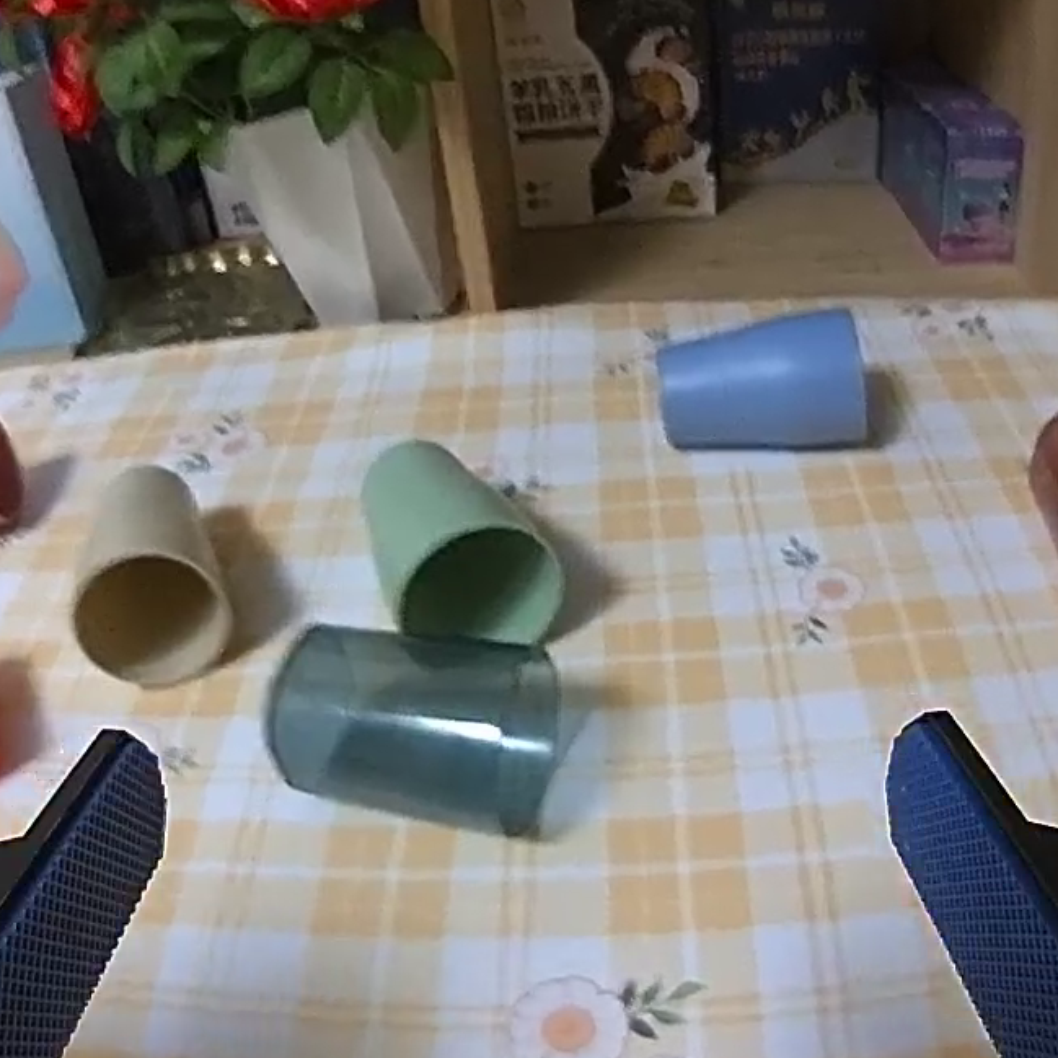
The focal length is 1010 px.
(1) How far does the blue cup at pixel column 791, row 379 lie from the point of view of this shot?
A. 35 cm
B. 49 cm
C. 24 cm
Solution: B
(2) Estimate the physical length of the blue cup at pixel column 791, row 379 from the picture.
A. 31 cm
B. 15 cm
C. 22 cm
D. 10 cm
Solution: D
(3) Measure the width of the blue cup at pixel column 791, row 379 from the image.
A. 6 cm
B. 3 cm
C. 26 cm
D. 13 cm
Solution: A
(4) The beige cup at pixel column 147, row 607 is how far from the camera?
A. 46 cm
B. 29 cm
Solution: A
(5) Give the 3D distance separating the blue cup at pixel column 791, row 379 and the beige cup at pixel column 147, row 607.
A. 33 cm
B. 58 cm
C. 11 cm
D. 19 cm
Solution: A
